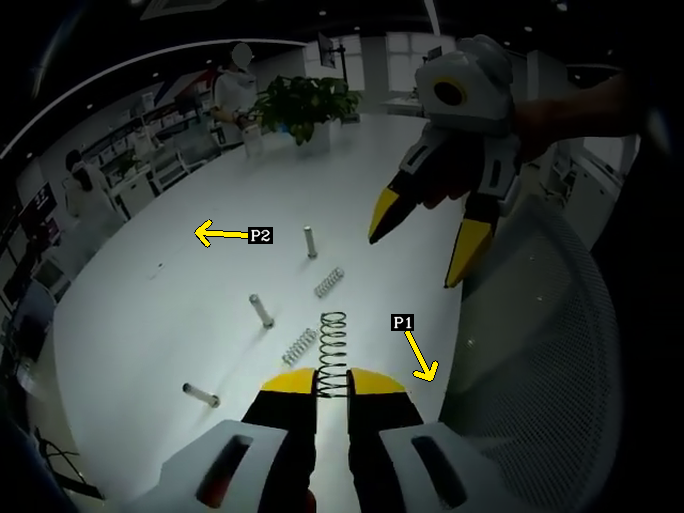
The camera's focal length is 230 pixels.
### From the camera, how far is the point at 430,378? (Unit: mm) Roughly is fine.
213

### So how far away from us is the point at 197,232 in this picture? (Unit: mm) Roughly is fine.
480

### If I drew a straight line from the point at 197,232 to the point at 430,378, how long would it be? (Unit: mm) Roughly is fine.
562

